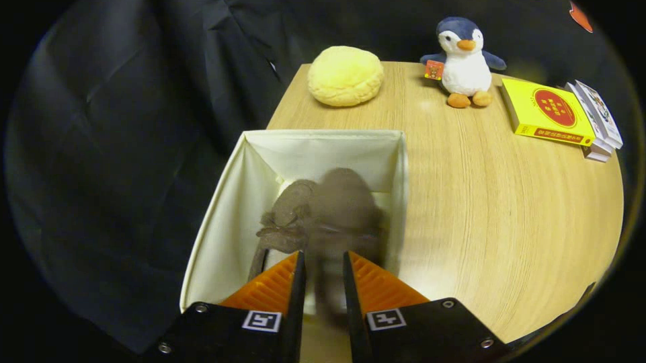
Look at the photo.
The wooden table near (x=490, y=218) is less than 200 millimetres from camera, true? (yes/no)
It may not be in the frame, in which case answer "null". No
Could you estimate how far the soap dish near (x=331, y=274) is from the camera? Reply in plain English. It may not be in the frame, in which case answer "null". null
What's the range from the camera to the spot at (x=175, y=243)? Reply in plain English. Measured from the camera, the spot at (x=175, y=243) is 598 millimetres away.
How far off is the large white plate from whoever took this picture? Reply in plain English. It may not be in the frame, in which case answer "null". null
Please tell me the depth of the plush penguin as seen from the camera. Reply in plain English. It may not be in the frame, in which case answer "null". Relative to the camera, the plush penguin sits at a depth of 321 millimetres.
how far away is the spot at (x=245, y=160) from the camera in this shot
Reply in plain English. The camera sees the spot at (x=245, y=160) at a depth of 279 millimetres.
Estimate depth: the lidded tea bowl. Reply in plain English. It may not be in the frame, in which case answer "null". null
Where in the image do you see the open storage box, and how far from the camera (in mm)? It may not be in the frame, in which case answer "null". (x=234, y=206), 266 millimetres
Find the distance between the yellow bun-shaped cushion and the camera. Reply in plain English. It may not be in the frame, in which case answer "null". The camera is separated from the yellow bun-shaped cushion by 389 millimetres.
